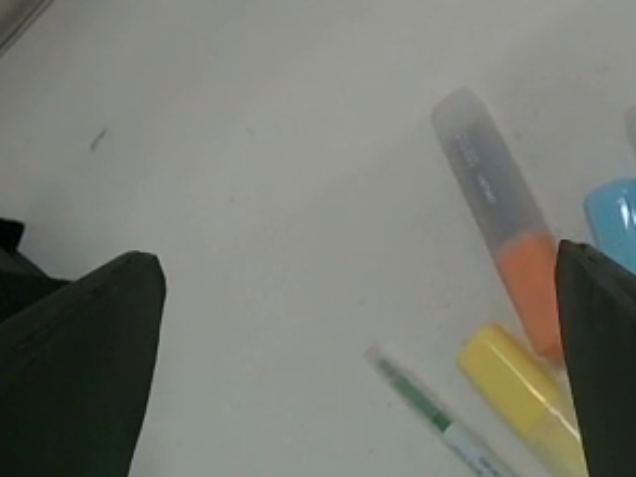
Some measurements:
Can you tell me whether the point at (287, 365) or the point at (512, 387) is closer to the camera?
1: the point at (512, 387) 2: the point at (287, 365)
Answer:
1
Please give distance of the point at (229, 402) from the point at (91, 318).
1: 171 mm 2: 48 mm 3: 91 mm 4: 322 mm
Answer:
4
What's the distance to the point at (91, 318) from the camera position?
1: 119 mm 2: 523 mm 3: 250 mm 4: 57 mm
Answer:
1
